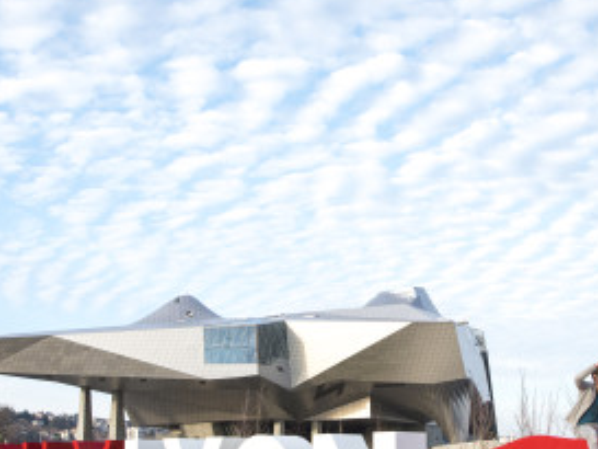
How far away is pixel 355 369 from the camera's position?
5249cm

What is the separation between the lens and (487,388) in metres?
63.8

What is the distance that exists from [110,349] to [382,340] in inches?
518

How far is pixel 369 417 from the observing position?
2197 inches

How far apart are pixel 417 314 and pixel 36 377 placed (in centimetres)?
1912

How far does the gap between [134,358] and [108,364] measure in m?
1.29

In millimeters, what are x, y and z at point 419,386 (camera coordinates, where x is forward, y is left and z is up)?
(54204, -6277, -8473)

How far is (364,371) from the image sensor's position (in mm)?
52338

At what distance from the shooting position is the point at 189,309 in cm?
6294

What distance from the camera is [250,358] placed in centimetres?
5199

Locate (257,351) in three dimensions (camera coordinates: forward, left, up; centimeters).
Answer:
(5192, 203, -632)

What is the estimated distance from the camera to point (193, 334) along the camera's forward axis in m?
52.8

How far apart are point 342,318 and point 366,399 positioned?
638 centimetres

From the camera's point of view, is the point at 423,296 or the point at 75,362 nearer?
the point at 75,362

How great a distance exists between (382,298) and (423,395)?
8.44m

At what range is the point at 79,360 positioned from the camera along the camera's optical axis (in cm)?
5139

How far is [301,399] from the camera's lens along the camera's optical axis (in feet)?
188

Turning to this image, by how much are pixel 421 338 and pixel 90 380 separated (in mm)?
18154

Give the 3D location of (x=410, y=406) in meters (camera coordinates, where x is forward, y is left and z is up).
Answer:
(57.32, -6.16, -10.05)
